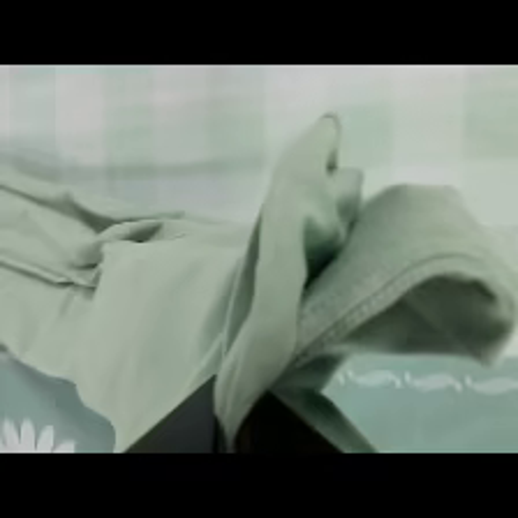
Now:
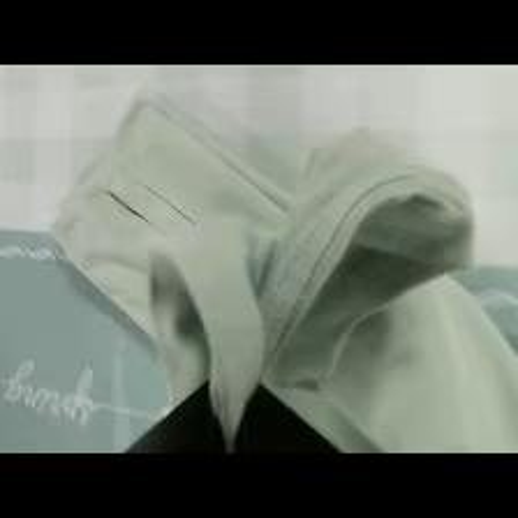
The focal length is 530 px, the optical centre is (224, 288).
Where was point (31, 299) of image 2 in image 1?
out of view
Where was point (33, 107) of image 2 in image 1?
out of view
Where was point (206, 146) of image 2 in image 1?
out of view
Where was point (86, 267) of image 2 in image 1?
out of view
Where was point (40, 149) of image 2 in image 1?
out of view
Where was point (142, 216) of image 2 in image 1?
out of view
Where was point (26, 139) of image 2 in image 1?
out of view
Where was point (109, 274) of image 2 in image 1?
out of view
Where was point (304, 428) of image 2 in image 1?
on the gripper
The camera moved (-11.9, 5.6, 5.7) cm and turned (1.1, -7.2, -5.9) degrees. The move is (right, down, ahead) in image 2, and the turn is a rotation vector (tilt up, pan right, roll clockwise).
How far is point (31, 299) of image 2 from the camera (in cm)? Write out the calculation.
Match in image 1: out of view, so can't triangulate
Depth by eye ≈ 43.7 cm
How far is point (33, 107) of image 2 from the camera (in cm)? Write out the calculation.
Match in image 1: out of view, so can't triangulate
Depth by eye ≈ 45.9 cm
